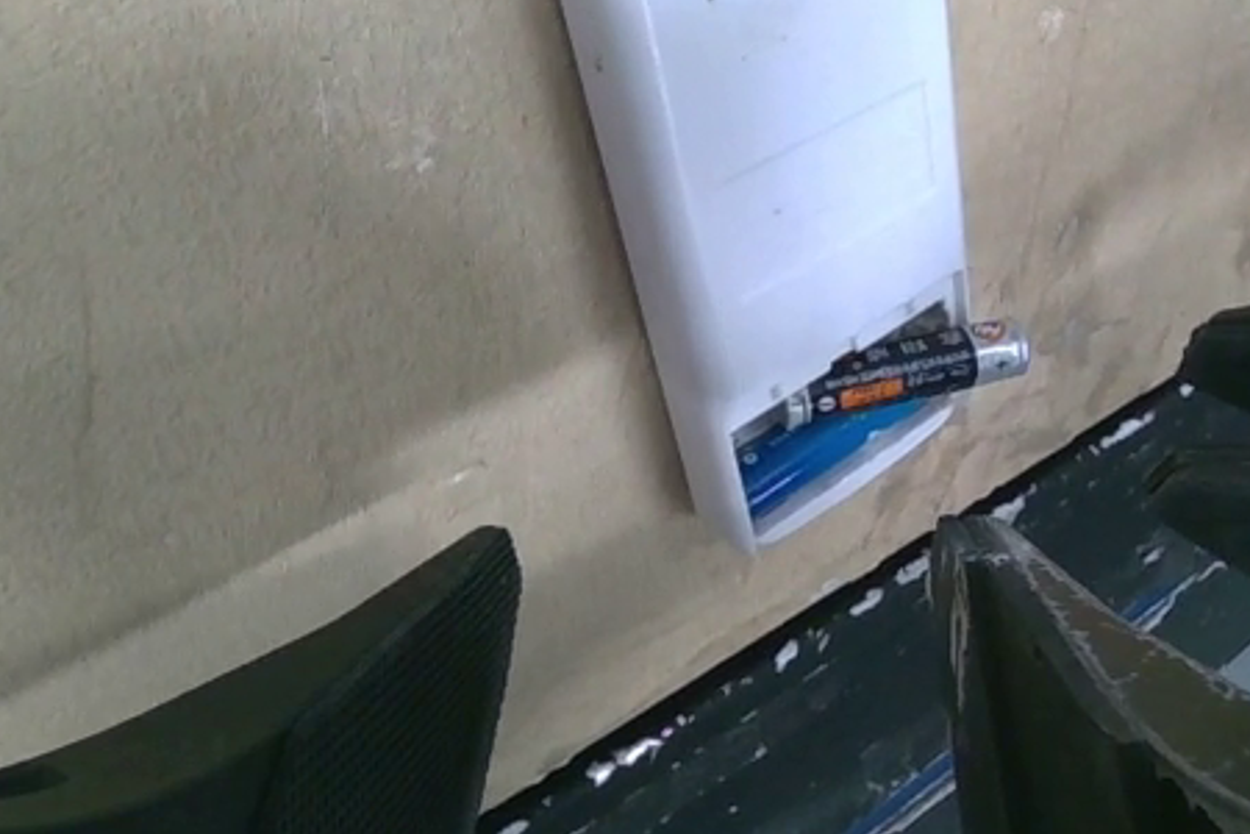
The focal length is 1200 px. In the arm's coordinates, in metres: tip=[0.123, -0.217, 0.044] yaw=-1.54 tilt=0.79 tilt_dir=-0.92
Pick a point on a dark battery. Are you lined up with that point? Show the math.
Dark battery: at (929, 362)
Going straight down, the gripper lands at: (580, 420)
Gap right in the image ~ 0.051 m
Gap up in the image ~ 0.001 m
Image right, in the arm's axes = (cos(yaw), sin(yaw)) = (cos(-1.54), sin(-1.54)) = (0.031, -1.000)
Image up, in the arm's axes = (-sin(yaw), cos(yaw)) = (1.000, 0.031)
Move = gap right * image right + gap up * image up = 0.051 * (0.031, -1.000) + 0.001 * (1.000, 0.031) = (0.003, -0.051) m
Goal = tip + move = (0.123, -0.217) + (0.003, -0.051) = (0.126, -0.268) m
Length of the move = sqrt(0.003**2 + (-0.051)**2) = 0.051 m
Lined up (within 0.02 m)? 0.051 >= 0.02, so no
